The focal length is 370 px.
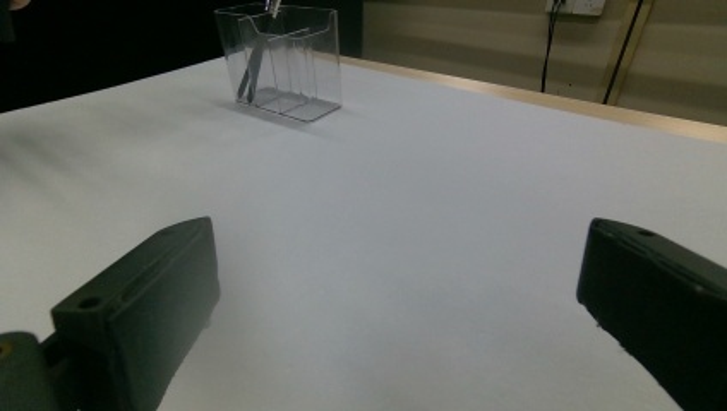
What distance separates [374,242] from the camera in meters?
0.24

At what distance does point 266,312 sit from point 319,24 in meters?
0.31

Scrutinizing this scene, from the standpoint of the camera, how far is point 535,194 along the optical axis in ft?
0.89

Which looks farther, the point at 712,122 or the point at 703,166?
the point at 712,122

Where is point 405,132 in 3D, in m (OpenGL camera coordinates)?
(0.042, 0.072, -0.363)

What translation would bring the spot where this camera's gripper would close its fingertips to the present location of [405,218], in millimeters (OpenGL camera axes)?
(21, 0, -142)

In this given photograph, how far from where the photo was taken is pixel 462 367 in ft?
0.55

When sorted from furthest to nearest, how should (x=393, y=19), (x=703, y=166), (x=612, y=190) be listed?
(x=393, y=19) → (x=703, y=166) → (x=612, y=190)

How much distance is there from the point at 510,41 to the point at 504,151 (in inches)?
49.51

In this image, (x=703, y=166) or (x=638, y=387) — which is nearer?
(x=638, y=387)

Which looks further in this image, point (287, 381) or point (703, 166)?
point (703, 166)

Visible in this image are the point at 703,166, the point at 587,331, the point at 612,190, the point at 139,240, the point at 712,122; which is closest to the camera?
the point at 587,331

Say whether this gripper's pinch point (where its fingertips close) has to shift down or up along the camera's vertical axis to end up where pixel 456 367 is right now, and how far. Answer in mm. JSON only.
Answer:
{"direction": "down", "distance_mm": 64}

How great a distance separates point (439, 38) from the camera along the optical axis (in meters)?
1.51

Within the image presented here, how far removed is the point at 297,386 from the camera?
0.16 metres

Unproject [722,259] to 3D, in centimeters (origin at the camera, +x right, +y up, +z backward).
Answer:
(20.5, -3.0, -21.0)

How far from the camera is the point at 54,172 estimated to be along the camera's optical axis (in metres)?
0.33

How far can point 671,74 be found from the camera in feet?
3.79

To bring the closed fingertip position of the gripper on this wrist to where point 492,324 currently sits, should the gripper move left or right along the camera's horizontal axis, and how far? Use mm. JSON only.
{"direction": "right", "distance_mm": 56}

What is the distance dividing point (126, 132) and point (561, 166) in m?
0.42

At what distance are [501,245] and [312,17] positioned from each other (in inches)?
12.01

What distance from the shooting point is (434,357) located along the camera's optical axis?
171 millimetres

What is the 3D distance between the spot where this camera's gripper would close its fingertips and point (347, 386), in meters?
0.09

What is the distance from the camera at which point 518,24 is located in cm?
132.3

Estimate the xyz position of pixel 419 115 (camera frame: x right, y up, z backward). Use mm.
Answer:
(61, 96, -395)

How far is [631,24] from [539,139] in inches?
45.90

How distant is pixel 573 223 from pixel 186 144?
0.34 metres
